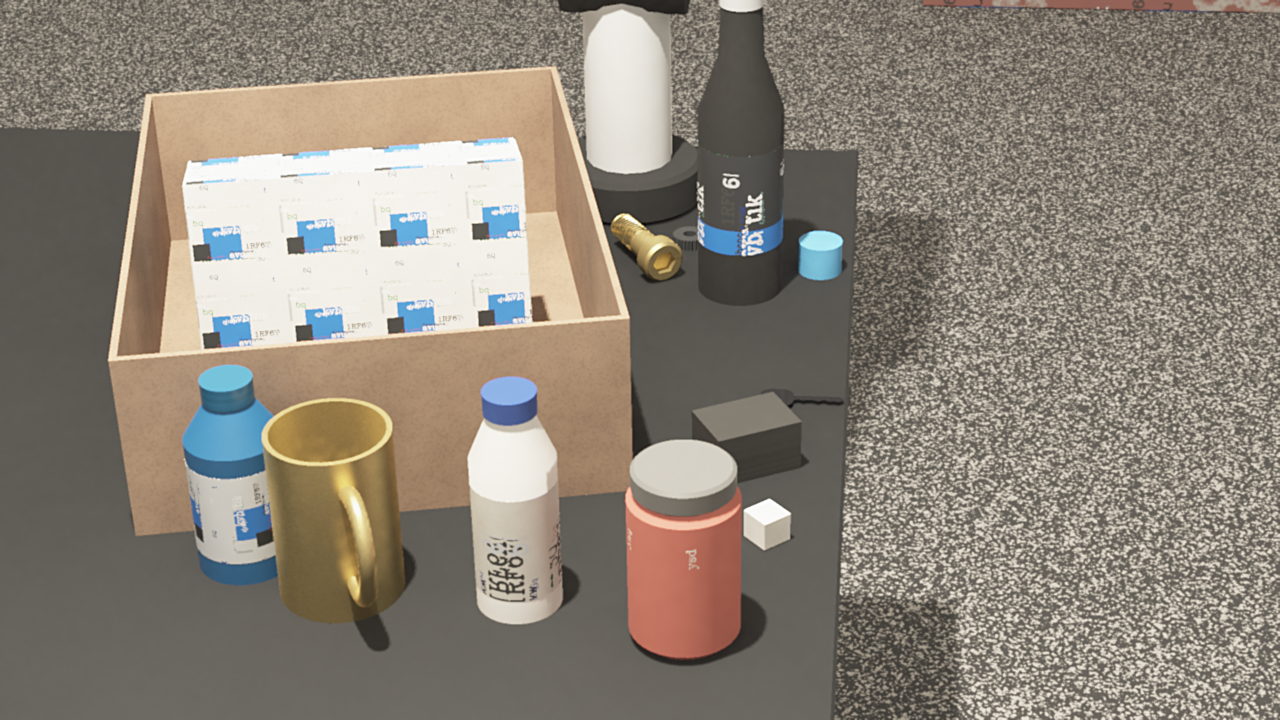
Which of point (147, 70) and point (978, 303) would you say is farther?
point (147, 70)

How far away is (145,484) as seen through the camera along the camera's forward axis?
4.229 ft

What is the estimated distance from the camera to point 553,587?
1223mm

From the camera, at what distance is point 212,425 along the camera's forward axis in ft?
4.002

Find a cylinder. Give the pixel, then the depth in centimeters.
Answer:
[820, 255], 157.0 centimeters

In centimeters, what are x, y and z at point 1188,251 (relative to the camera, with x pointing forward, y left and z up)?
(314.6, -79.0, 15.6)

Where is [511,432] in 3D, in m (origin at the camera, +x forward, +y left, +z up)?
(1.172, 0.069, -0.039)

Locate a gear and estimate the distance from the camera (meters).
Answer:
[686,238], 1.623 meters

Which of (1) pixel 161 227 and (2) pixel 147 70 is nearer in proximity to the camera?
(1) pixel 161 227

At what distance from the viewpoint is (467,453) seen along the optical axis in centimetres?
131.0

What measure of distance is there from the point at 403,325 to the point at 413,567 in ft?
0.659

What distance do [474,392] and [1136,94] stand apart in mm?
2582

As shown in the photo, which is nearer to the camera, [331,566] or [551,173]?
[331,566]

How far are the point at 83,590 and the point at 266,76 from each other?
2.627m

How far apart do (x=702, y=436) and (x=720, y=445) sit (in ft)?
0.081

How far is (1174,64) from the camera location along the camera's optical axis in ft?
12.360

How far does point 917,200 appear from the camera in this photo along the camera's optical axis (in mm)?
3310

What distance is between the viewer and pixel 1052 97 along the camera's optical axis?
3649 mm

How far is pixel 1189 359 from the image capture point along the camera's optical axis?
287.3 cm
